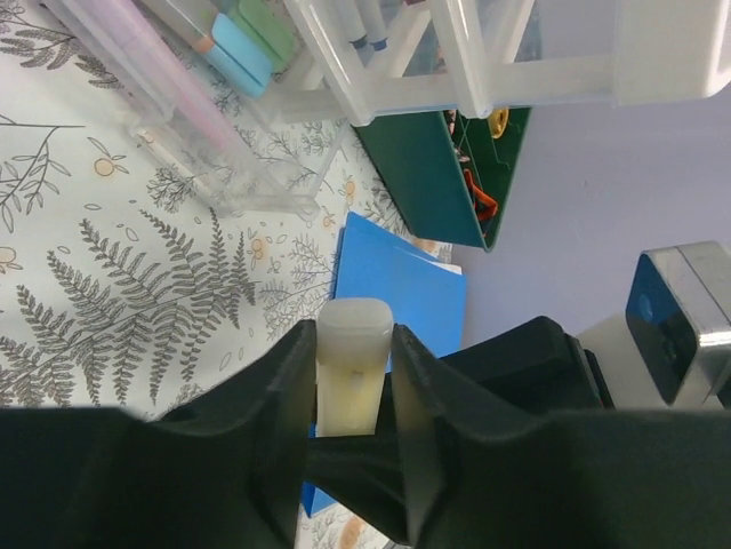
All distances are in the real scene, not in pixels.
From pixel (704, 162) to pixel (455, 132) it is 0.31 metres.
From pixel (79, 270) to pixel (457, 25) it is 0.20 metres.
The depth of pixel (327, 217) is 0.35 metres.
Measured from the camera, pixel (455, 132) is 0.40 metres away.
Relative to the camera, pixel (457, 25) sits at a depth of 0.18 metres.
